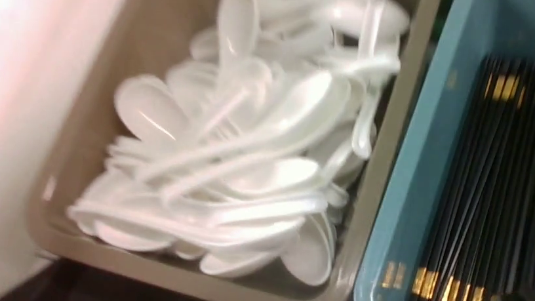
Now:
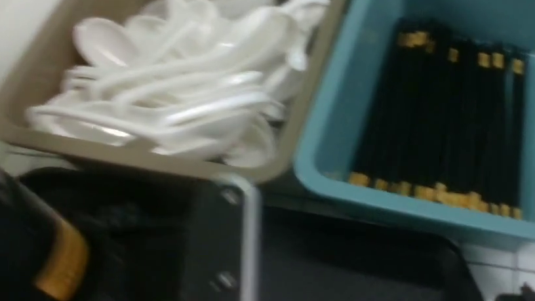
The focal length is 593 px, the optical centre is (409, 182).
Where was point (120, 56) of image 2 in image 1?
[168, 126]
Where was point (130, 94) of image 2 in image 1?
[176, 187]
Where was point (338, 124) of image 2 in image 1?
[406, 223]
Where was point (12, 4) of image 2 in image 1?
[48, 64]
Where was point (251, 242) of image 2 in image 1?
out of view
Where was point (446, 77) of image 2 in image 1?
out of view
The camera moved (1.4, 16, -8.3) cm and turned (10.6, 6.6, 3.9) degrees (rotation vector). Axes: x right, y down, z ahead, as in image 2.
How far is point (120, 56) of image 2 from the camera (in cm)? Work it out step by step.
Same point in image 1: (168, 126)
Lens distortion: small
With the camera's turn undone = (168, 126) rotated by (-10.6, -6.6, -3.9) degrees = (84, 256)
Shift in y = 256 - 56 = 200 px
Pixels from centre = 256 - 182 = 74 px
Depth = (focal length * move down - pixels from centre * move ahead) / shift = (593 * 16 - 74 * (-8.3)) / 200 = (9488 - (-614.2)) / 200 = 10102.2 / 200 = 50.5 cm
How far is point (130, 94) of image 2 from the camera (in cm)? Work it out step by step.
Same point in image 1: (176, 187)
Lens distortion: small
With the camera's turn undone = (176, 187) rotated by (-10.6, -6.6, -3.9) degrees = (91, 321)
Shift in y = 321 - 94 = 227 px
Pixels from centre = 321 - 182 = 139 px
Depth = (focal length * move down - pixels from centre * move ahead) / shift = (593 * 16 - 139 * (-8.3)) / 227 = (9488 - (-1153.7)) / 227 = 10641.7 / 227 = 46.9 cm
